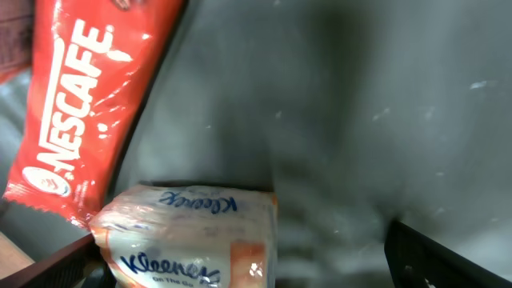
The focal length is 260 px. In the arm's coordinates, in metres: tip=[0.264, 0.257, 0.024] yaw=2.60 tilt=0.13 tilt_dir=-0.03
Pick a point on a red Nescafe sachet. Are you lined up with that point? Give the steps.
Red Nescafe sachet: pixel (84, 104)
Where the gripper would land: (255, 222)
Gap right in the image ≈ -0.045 m
Gap up in the image ≈ 0.052 m
Image right, in the arm's axes = (cos(yaw), sin(yaw)) = (cos(2.60), sin(2.60)) = (-0.857, 0.516)
Image up, in the arm's axes = (-sin(yaw), cos(yaw)) = (-0.516, -0.857)
Move = gap right * image right + gap up * image up = -0.045 * (-0.857, 0.516) + 0.052 * (-0.516, -0.857) = (0.012, -0.068) m
New position = tip + move = (0.264, 0.257) + (0.012, -0.068) = (0.276, 0.189) m
Length of the move = sqrt(0.012^2 + (-0.068)^2) = 0.069 m
Lined up (within 0.02 m)? 0.069 >= 0.02, so no
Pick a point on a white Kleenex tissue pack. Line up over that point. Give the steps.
White Kleenex tissue pack: pixel (192, 235)
Where the gripper would land: (255, 222)
Gap right in the image ≈ -0.015 m
Gap up in the image ≈ 0.019 m, after correcting for the viewing angle (in raw pixels, the point is below the landing spot)
Image right, in the arm's axes = (cos(yaw), sin(yaw)) = (cos(2.60), sin(2.60)) = (-0.857, 0.516)
Image up, in the arm's axes = (-sin(yaw), cos(yaw)) = (-0.516, -0.857)
Move = gap right * image right + gap up * image up = -0.015 * (-0.857, 0.516) + 0.019 * (-0.516, -0.857) = (0.003, -0.024) m
New position = tip + move = (0.264, 0.257) + (0.003, -0.024) = (0.267, 0.233) m
Length of the move = sqrt(0.003^2 + (-0.024)^2) = 0.024 m
Already lined up (within 0.02 m)? 0.024 >= 0.02, so no
